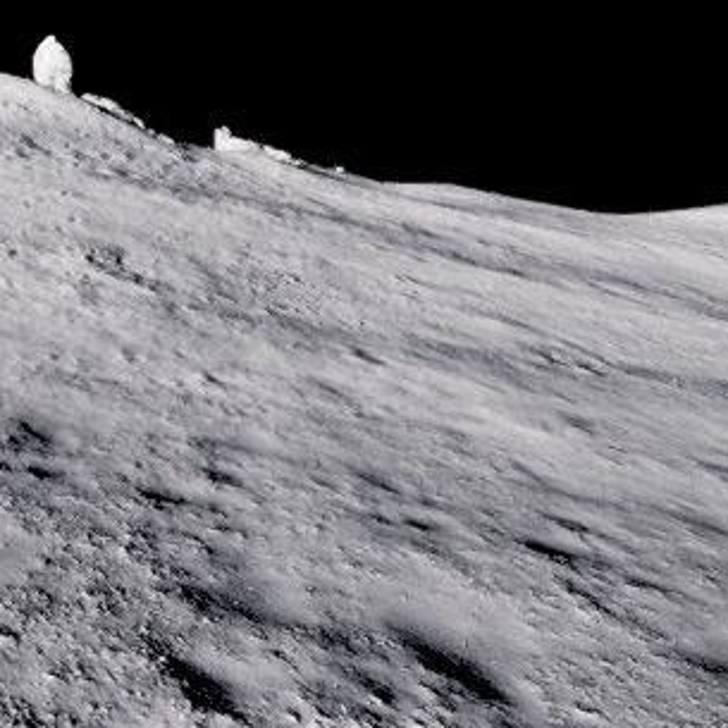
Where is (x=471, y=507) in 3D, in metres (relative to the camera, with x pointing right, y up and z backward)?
(1.22, -1.73, -9.27)

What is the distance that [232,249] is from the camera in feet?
79.8

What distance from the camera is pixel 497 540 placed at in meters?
8.41

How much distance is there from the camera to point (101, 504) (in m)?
7.12

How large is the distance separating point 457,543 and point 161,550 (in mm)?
3201

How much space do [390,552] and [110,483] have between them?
300cm

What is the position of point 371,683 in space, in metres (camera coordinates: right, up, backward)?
(0.06, -2.23, -5.15)

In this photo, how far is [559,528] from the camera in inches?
361

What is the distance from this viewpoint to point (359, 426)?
1182cm

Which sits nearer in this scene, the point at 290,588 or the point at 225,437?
the point at 290,588

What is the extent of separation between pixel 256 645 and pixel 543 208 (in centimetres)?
6021

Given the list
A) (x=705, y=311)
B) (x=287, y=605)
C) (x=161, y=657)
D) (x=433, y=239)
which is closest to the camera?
(x=161, y=657)

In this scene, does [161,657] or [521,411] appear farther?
[521,411]

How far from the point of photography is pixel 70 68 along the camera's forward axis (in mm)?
50888

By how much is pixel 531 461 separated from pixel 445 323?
942 cm

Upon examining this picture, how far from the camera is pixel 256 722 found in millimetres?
4418

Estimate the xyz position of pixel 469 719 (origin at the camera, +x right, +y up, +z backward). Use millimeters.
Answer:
(706, -2379, -5000)

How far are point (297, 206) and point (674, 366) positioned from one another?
19.8m

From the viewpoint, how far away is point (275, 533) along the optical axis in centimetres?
736

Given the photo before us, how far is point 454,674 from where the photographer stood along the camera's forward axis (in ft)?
18.1

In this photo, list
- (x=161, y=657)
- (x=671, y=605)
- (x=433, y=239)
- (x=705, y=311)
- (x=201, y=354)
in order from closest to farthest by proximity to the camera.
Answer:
(x=161, y=657) → (x=671, y=605) → (x=201, y=354) → (x=705, y=311) → (x=433, y=239)

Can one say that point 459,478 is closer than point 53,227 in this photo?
Yes

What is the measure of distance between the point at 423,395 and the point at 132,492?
7462 mm
